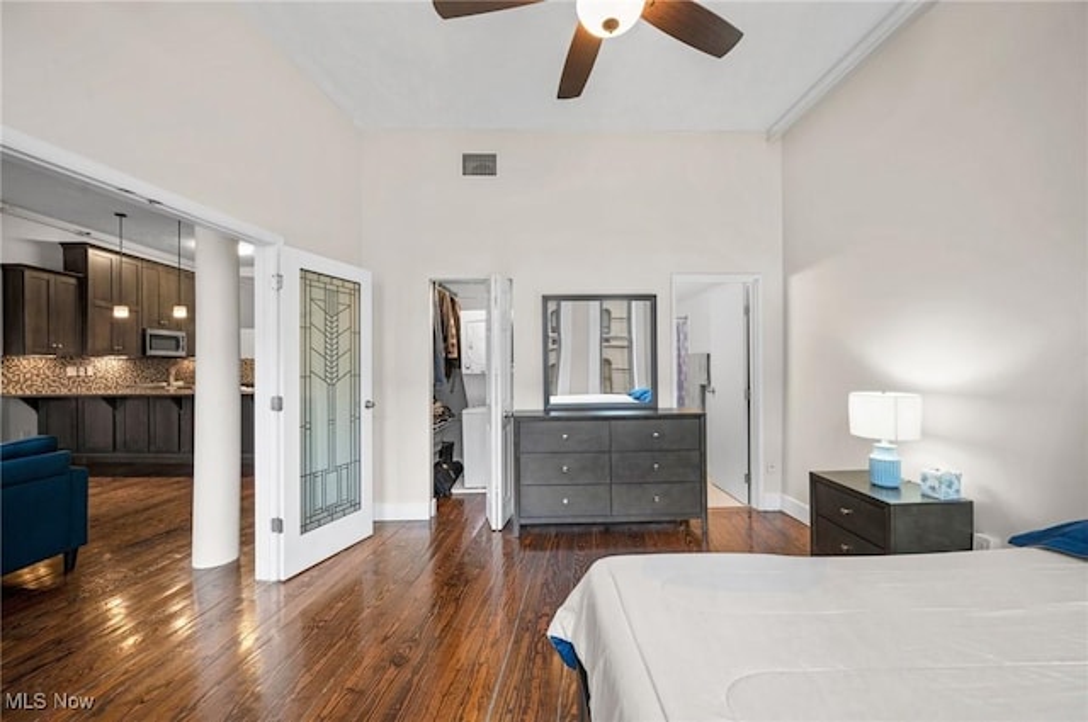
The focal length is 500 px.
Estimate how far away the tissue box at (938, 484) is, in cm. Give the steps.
Edges: (919, 484), (962, 484)
True size ≈ 20.1 cm
Size in pixels = 962 − 919 = 43 px
Depth = focal length × true size ÷ size in pixels = 500 × 20.1 ÷ 43 = 233.7 cm
